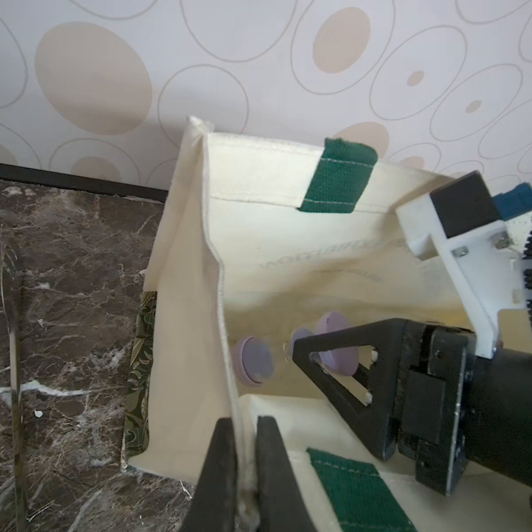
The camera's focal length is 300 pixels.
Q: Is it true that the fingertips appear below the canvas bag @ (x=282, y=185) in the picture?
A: yes
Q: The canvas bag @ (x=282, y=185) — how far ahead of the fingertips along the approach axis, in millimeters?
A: 94
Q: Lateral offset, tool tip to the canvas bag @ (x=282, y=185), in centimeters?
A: 2.0 to the right
